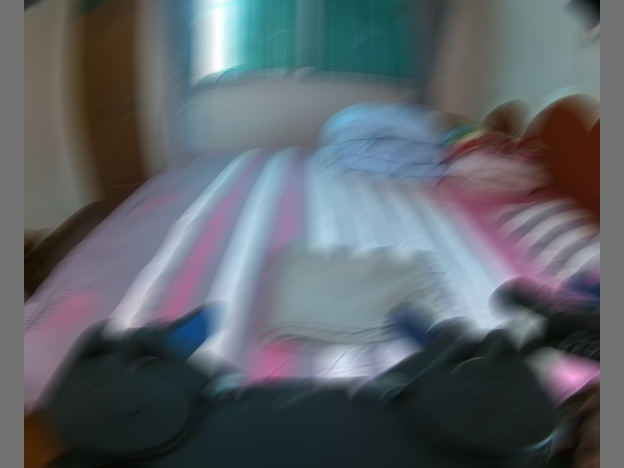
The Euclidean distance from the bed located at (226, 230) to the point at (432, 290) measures 0.53m.
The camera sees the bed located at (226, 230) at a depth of 0.71m.
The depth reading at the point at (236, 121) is 1.73m.
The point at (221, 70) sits 1.65m from the camera.
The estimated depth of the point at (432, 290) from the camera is 0.44m.
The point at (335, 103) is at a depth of 1.71m.
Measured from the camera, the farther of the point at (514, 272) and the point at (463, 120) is the point at (463, 120).
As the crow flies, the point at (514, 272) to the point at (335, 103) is 1.62m.
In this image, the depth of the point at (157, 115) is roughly 1.66m.
